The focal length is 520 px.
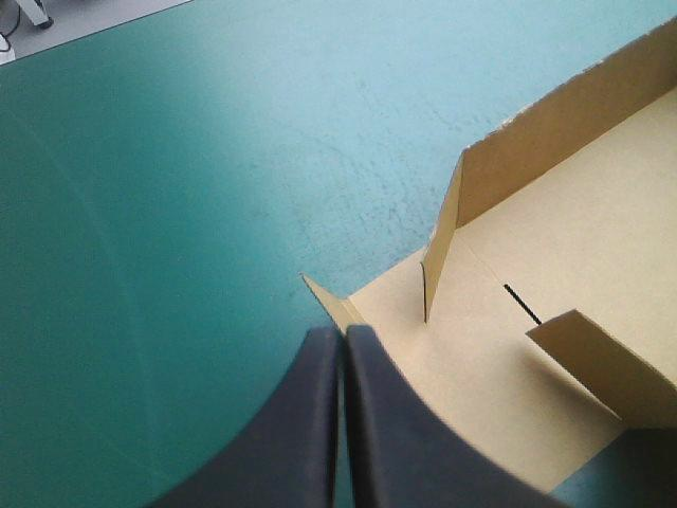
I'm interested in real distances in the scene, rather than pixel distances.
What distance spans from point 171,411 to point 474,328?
22.2cm

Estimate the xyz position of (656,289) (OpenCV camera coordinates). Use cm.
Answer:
(22.3, 4.3, 36.6)

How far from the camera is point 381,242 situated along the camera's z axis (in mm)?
417

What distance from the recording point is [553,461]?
0.329 meters

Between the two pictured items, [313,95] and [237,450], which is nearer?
[237,450]

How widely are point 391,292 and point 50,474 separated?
0.268 m

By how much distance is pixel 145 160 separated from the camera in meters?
0.472

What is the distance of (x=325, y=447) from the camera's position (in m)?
0.074

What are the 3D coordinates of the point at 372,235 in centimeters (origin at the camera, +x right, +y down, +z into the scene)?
(3.1, 0.6, 42.0)

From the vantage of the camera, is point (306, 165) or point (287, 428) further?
point (306, 165)

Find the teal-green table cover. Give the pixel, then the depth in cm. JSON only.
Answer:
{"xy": [159, 212], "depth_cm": 44.7}

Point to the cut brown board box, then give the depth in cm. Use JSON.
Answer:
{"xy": [465, 360], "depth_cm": 35.4}

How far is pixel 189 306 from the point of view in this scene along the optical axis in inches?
16.07

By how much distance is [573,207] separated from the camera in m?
0.397

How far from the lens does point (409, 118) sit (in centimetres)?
46.6

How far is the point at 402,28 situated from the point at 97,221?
0.335 metres

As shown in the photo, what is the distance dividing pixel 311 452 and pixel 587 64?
49.8 cm

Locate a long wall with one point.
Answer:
[561, 138]

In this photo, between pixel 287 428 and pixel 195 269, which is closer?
pixel 287 428

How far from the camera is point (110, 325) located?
40.7 centimetres

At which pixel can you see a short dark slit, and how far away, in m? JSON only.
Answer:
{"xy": [523, 304], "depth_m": 0.370}
